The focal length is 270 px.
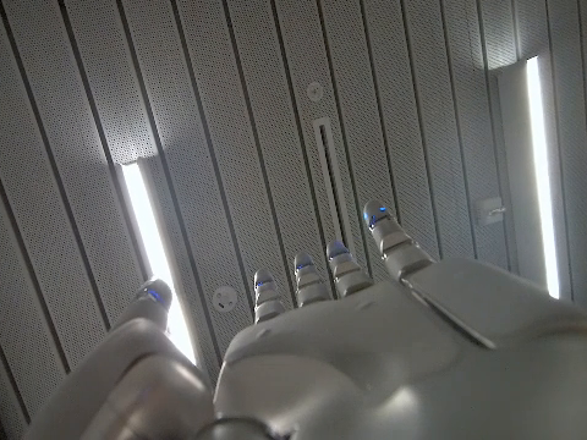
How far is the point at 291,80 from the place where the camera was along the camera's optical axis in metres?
1.108

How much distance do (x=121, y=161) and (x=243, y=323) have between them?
0.774m

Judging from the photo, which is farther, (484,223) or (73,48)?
(484,223)

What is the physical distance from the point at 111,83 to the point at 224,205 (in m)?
0.582

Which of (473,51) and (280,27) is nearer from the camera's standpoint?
(280,27)

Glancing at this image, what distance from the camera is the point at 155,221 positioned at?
3.278ft

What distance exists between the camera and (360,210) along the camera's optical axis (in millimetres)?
1222

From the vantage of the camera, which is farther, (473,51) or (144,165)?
(473,51)

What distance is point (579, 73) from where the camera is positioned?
1526 millimetres

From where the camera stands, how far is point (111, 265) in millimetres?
984

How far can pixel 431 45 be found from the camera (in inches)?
50.58

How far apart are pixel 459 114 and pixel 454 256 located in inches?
23.30

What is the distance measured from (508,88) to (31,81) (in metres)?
1.956

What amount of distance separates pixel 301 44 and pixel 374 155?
0.508 meters

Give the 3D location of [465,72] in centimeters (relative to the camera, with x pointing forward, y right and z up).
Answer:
(135.1, 74.5, 59.6)

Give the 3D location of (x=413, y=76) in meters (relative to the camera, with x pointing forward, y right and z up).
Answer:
(1.270, 0.500, 0.560)

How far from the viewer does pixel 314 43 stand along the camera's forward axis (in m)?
1.128

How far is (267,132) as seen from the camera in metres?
1.096

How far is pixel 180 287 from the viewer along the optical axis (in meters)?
1.040

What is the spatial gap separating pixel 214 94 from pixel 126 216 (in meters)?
0.558

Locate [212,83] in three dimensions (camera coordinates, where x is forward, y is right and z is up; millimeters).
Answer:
(1033, -319, 481)
